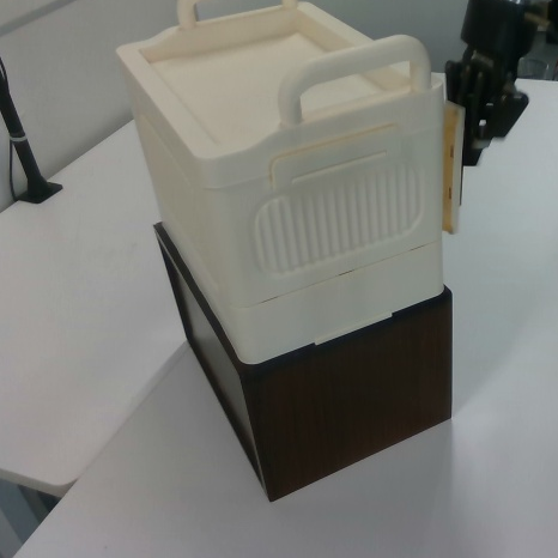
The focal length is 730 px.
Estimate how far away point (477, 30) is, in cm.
72.6
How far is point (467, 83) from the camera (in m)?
0.779
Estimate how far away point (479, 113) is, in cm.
76.7
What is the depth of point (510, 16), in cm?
71.0
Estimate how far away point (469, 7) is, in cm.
73.5
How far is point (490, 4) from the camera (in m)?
0.710
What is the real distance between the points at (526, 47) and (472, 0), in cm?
7.1
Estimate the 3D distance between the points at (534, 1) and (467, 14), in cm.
6.7
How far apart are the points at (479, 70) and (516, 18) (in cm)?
6.4
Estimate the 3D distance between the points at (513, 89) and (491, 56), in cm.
4.3
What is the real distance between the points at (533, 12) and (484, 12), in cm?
4.9
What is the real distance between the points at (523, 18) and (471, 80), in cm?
8.7
